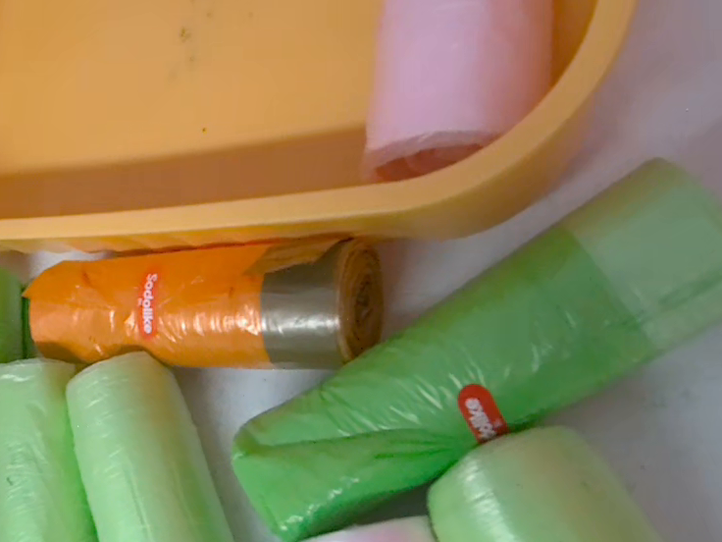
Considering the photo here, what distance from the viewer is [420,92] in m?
0.24

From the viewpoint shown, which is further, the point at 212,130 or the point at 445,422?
the point at 212,130

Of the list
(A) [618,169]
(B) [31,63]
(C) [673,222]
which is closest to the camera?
(C) [673,222]

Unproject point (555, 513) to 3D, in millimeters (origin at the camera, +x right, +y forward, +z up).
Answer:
(48, 195, -61)

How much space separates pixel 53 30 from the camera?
15.02 inches

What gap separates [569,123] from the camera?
0.20m

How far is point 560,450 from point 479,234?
0.09 meters

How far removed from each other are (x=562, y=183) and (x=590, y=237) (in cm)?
5.2

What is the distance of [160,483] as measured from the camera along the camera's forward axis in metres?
0.23

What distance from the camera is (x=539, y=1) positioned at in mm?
246

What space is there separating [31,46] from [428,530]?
1.142 feet

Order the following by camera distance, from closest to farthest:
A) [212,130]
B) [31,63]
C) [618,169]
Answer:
[618,169] → [212,130] → [31,63]

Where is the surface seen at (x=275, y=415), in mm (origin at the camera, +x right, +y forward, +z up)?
(-30, 228, -47)

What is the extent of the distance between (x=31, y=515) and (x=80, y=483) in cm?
2.3

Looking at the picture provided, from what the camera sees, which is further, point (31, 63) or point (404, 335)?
point (31, 63)

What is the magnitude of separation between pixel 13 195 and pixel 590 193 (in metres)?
0.29

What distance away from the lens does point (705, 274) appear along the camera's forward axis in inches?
8.07

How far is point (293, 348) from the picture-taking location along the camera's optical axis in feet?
0.79

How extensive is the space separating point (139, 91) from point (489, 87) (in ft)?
0.62

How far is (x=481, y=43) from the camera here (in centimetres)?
23.6

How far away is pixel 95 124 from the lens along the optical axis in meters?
0.35

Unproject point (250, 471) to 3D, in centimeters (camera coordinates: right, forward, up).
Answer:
(-3.6, 21.6, -6.2)
